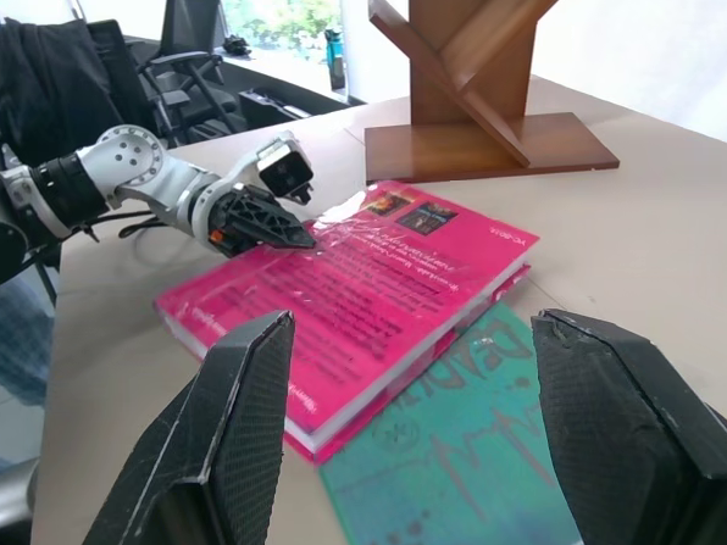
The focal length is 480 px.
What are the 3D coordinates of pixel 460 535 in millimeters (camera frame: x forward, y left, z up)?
(229, -47, -127)

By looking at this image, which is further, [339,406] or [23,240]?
[23,240]

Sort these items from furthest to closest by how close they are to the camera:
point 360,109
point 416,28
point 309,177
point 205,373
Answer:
point 360,109 > point 416,28 > point 309,177 > point 205,373

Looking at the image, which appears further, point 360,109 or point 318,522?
point 360,109

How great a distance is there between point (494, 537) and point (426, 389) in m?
0.09

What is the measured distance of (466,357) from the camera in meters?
0.31

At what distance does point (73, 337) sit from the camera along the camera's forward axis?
1.320 ft

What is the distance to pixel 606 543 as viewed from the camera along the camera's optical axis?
70 millimetres

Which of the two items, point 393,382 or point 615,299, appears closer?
point 393,382

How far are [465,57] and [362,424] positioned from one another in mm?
437

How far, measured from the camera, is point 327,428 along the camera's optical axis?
25.1cm

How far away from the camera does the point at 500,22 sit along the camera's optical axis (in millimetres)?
512

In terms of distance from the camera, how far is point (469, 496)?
243 mm

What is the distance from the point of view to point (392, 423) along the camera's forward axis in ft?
0.91

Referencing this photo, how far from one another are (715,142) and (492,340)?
472 millimetres

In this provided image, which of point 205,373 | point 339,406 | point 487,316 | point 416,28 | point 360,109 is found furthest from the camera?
point 360,109

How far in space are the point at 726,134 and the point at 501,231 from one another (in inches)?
21.73

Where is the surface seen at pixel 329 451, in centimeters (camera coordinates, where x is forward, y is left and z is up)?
(26.5, 1.9, -9.9)

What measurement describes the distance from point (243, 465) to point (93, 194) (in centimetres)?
41.5

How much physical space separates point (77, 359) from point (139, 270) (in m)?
0.12

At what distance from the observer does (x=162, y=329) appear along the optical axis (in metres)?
0.40

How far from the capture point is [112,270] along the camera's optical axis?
0.48 meters

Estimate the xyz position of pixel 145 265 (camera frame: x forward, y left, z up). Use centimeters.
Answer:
(47.8, 21.7, 0.7)
